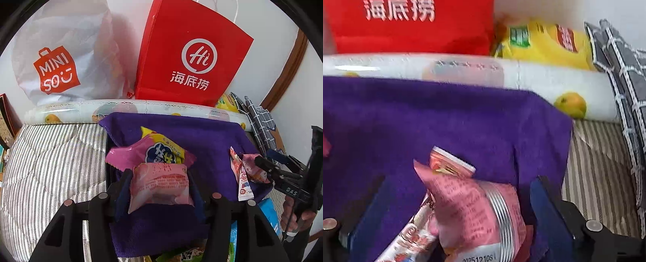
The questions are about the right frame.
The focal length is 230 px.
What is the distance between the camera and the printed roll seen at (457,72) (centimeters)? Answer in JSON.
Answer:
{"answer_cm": 23.0}
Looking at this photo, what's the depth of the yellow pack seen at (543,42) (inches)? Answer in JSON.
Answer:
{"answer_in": 11.2}
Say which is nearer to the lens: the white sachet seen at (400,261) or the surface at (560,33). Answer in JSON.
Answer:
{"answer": "white sachet seen at (400,261)"}
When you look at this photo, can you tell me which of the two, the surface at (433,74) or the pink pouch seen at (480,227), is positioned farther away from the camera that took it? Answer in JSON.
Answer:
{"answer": "surface at (433,74)"}
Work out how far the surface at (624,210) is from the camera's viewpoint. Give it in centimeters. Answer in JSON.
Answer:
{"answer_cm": 18.7}
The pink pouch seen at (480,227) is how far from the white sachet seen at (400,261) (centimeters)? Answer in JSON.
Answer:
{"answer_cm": 6.3}
